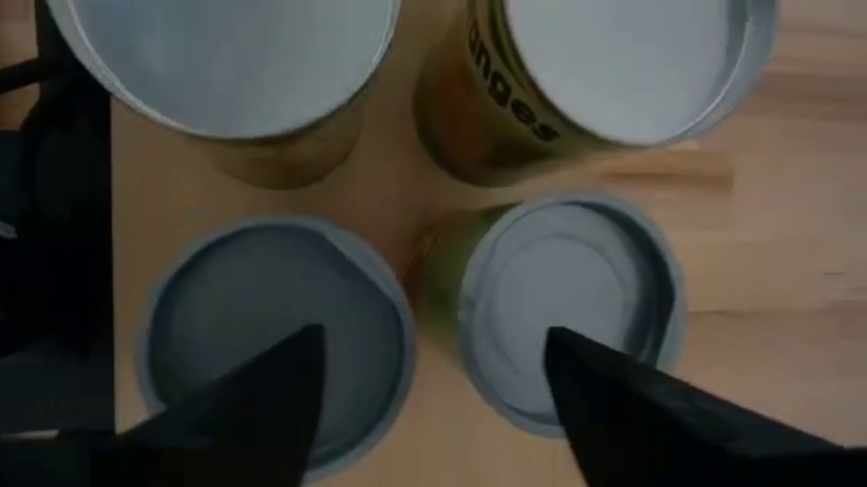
Assuming grippers parked at each side edge of the image and the closer one picks things up, will the right gripper pick up the dull grey lid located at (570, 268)?
[a] yes [b] no
a
If the photo were rotated 360 degrees, which side would the dull grey lid end up on, left or right?
[a] left [b] right
b
